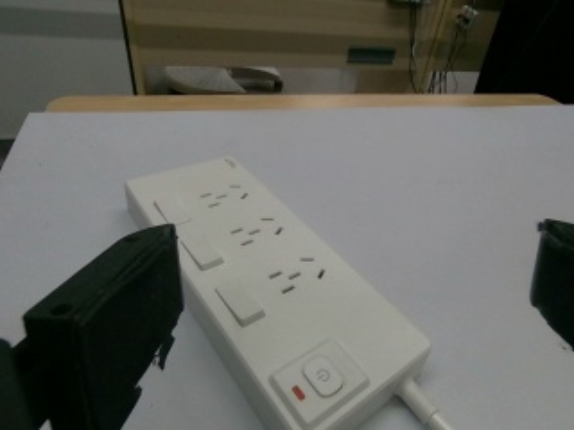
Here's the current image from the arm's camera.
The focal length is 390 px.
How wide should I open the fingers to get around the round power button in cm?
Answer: About 1.8 cm, judging by the image.
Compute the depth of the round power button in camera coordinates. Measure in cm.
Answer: 17.7 cm, roughly.
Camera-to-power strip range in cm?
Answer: That's 21.6 cm.
